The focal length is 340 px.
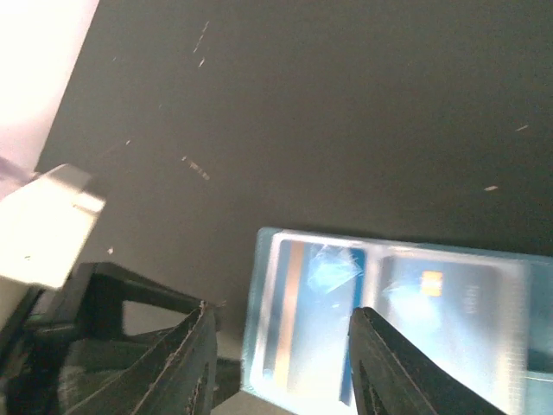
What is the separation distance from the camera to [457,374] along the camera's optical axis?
0.14 metres

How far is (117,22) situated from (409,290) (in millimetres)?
462

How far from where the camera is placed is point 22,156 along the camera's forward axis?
50.9cm

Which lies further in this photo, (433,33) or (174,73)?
(174,73)

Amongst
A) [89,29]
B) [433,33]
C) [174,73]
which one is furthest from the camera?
[89,29]

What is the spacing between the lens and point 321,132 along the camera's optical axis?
221 mm

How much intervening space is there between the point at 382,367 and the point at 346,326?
4.04 inches

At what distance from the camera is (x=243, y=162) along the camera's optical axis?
0.26 metres

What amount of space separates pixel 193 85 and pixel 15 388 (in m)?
0.26

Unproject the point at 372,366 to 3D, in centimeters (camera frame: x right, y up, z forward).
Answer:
(2.4, -3.8, 8.2)

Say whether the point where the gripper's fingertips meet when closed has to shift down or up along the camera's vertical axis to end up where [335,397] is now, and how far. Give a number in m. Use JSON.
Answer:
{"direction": "down", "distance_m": 0.062}

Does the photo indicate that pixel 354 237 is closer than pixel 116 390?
No

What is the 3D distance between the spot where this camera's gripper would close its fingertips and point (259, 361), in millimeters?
120

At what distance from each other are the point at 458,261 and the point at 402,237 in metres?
0.03

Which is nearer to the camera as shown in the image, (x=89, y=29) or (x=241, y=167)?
(x=241, y=167)

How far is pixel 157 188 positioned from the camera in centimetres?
30.9

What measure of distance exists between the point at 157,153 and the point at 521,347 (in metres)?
0.30

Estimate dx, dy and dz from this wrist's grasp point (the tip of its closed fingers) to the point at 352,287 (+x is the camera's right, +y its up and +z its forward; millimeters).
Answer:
(38, -8, 80)

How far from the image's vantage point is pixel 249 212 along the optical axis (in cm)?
24.3

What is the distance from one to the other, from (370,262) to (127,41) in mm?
390

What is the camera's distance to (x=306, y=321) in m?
0.19

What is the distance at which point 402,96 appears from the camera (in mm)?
195

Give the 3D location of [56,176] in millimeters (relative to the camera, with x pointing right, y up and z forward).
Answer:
(-81, 12, 126)

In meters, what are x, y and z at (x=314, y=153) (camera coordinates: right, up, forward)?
(0.027, 0.036, 0.221)

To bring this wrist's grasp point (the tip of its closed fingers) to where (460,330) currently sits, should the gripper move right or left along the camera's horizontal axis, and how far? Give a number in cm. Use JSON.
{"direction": "right", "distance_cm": 7.7}

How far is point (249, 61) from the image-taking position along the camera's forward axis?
272mm

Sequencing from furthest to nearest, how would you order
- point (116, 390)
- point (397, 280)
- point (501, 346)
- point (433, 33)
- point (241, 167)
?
1. point (241, 167)
2. point (433, 33)
3. point (397, 280)
4. point (501, 346)
5. point (116, 390)
